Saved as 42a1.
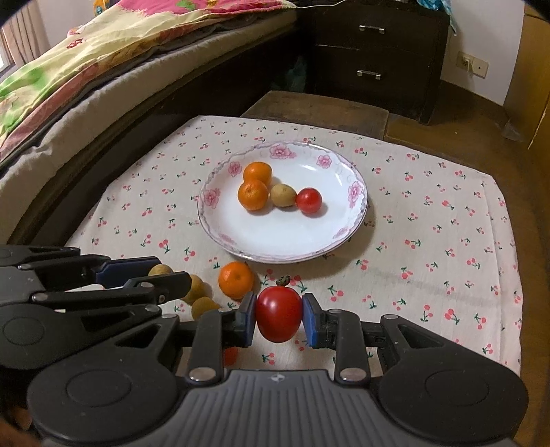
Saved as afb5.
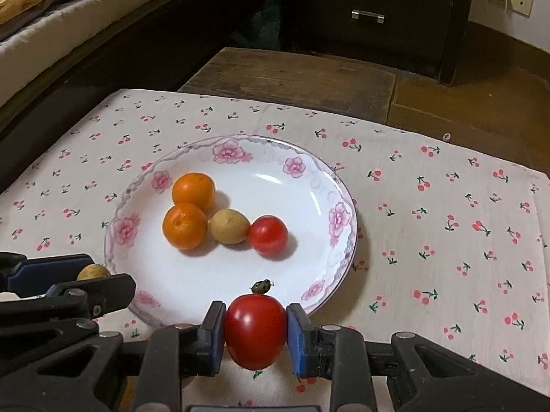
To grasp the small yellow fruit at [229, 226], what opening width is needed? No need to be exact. 1 inch
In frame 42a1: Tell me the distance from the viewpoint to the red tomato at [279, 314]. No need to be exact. 5 inches
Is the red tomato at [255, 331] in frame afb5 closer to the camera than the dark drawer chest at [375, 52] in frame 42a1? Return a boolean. true
